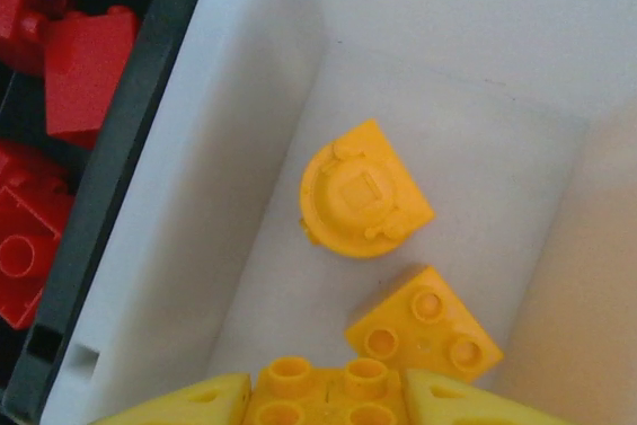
Which piece, right or left, would the red lego located at (87,46) land in if the picture were sliced top to bottom at a point between the red lego located at (87,46) and the yellow lego located at (362,203)?
Left.
Should a planner that only sees the right half of the picture be able to grasp the red lego located at (87,46)?
No.
Panning which way, left or right, would bring the white container located at (518,80) through the centre of the view before it exits?
Right.
If the items were listed from top to bottom as they appear in the image, would the red lego located at (87,46) come before the yellow lego located at (362,203)?
Yes.
If the screen darkens row by row starting at the bottom, which of the yellow lego located at (362,203) or the red lego located at (87,46) goes dark first?
The yellow lego.
